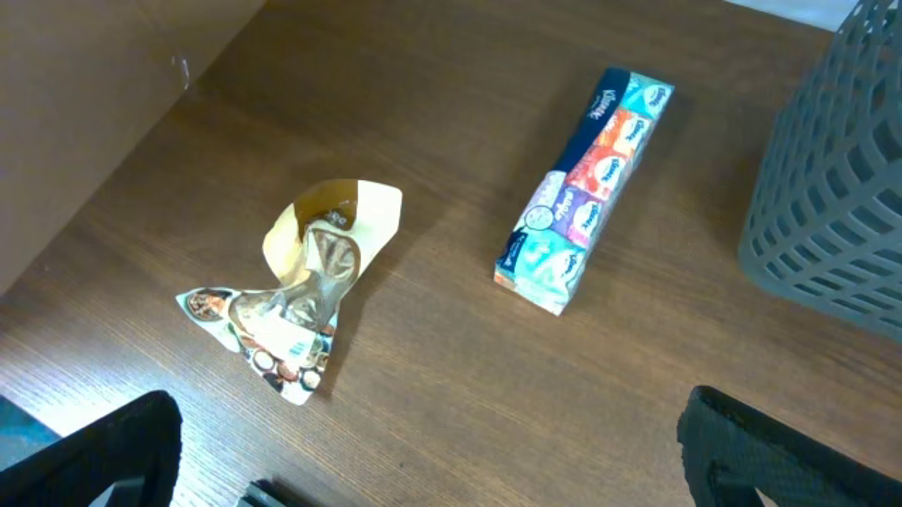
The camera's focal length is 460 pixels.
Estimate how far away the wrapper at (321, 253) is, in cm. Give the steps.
True size ≈ 20.1 cm
Edge pixels: (237, 353), (380, 184)
Apparent size = √((380 − 237)² + (353 − 184)²) = 221 px
Distance from the camera = focal length × true size / apparent size = 460 × 20.1 / 221 = 41.8 cm
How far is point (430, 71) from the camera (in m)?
0.56
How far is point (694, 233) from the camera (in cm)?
46.7
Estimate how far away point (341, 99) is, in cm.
55.4
